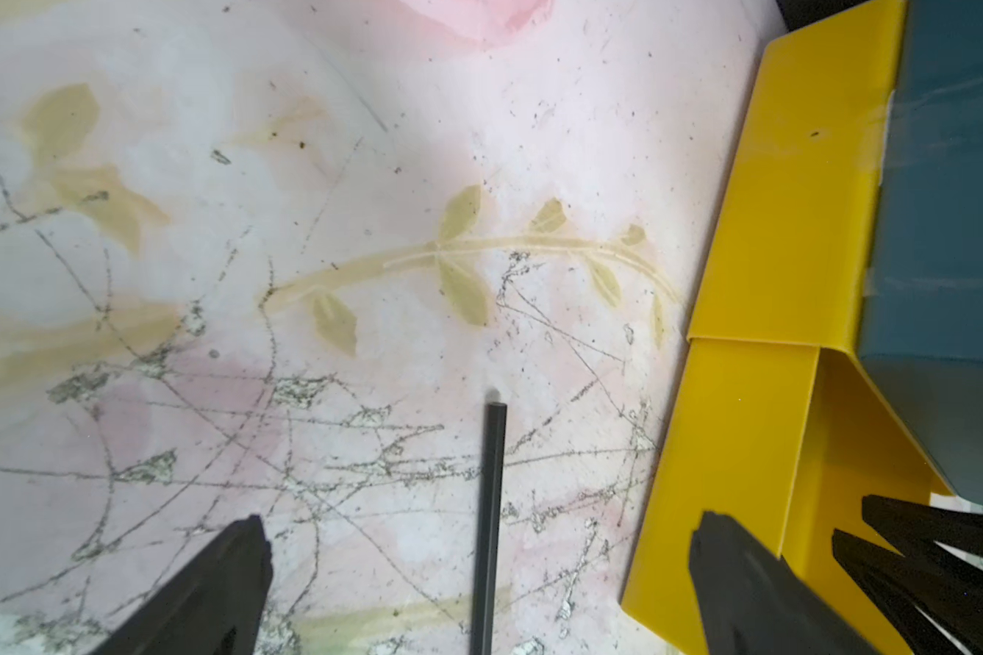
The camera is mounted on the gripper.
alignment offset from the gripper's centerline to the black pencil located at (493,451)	Right by 5 millimeters and down by 52 millimeters
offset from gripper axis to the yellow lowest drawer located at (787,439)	Right by 126 millimeters and down by 63 millimeters
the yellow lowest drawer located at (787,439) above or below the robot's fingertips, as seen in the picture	Above
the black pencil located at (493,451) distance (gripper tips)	89 millimeters
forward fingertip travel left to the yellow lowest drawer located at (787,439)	89 millimeters
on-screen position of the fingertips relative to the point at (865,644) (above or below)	Above
